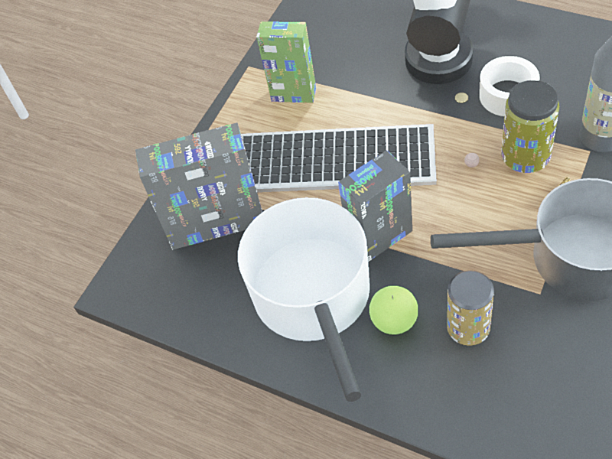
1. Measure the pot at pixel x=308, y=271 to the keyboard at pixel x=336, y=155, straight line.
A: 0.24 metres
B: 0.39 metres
A
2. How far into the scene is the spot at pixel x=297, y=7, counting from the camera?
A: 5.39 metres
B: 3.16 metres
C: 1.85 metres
C
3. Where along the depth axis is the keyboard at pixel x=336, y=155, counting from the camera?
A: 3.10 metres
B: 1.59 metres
B
